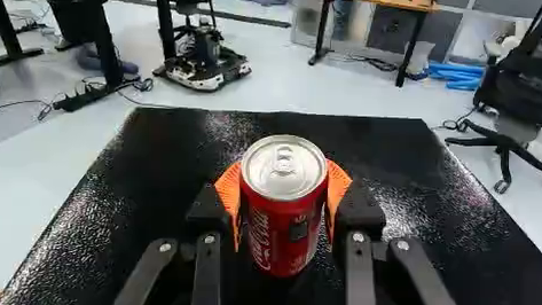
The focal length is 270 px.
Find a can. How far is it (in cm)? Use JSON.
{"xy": [284, 177], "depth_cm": 17.2}
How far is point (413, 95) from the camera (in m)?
2.46
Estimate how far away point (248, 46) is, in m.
3.11
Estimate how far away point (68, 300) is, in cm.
19.4
